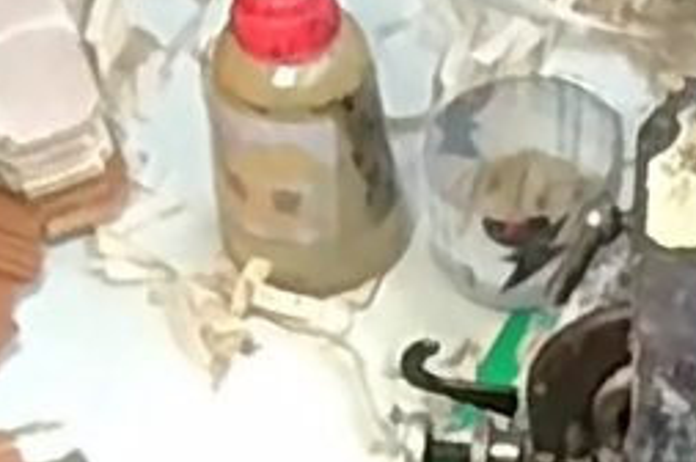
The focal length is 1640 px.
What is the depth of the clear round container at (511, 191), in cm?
58.5
